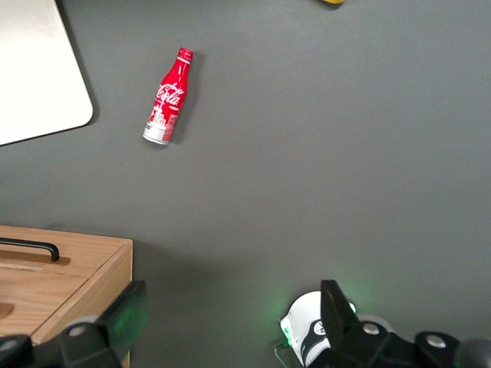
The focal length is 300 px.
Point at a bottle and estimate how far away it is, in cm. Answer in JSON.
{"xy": [169, 96], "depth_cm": 56.1}
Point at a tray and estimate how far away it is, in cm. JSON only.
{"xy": [35, 77], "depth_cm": 58.9}
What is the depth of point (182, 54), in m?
0.556
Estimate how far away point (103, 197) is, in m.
0.658
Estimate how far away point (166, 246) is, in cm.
69.0
